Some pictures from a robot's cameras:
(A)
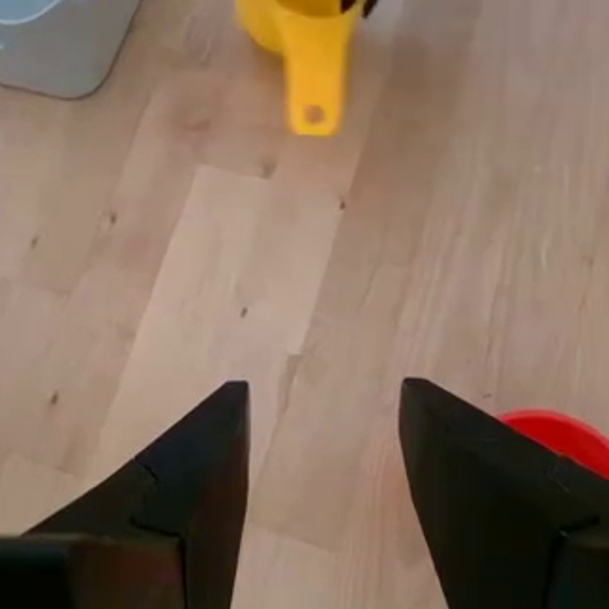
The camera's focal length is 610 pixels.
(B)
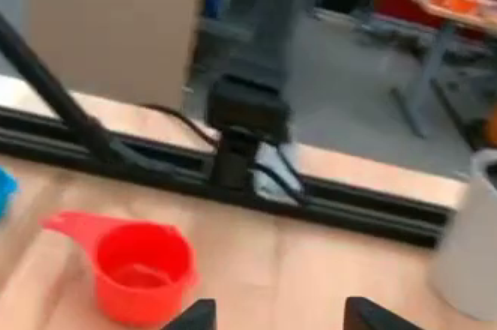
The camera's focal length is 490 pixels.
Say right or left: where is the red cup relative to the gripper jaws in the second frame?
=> left
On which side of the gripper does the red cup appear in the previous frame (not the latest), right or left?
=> right
